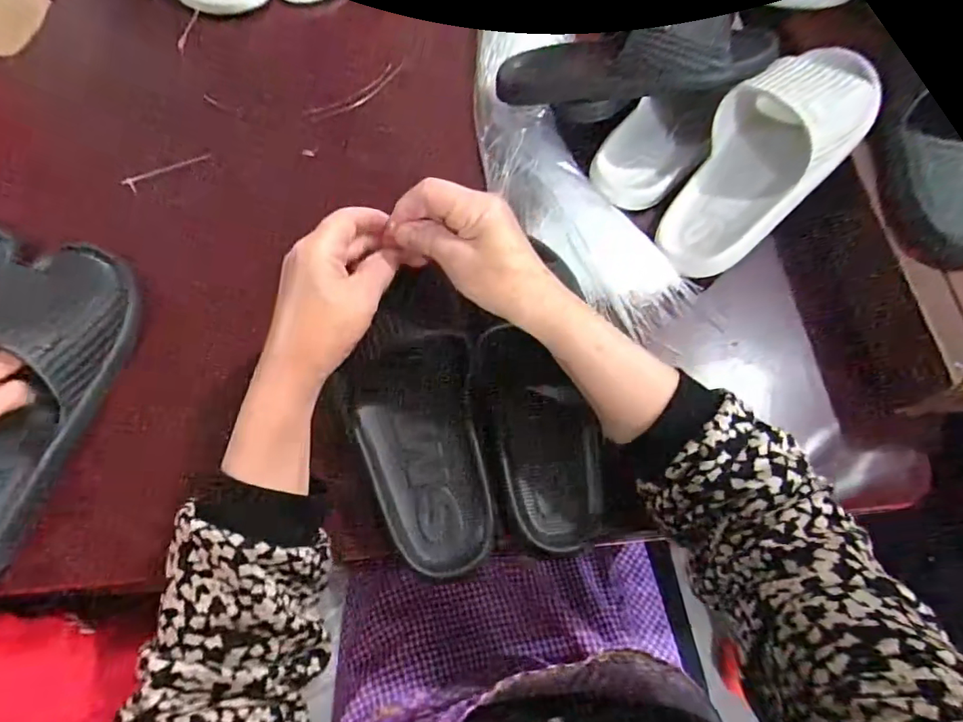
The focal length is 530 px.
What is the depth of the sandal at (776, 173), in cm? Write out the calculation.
Opposite edges: (662, 252), (859, 54)
Real size: about 26.3 cm
Size in the image = sqrt((859 - 662)^2 + (252 - 54)^2) = 279 px
Depth = focal length * real size / size in the image = 530 * 26.3 / 279 = 50.0 cm
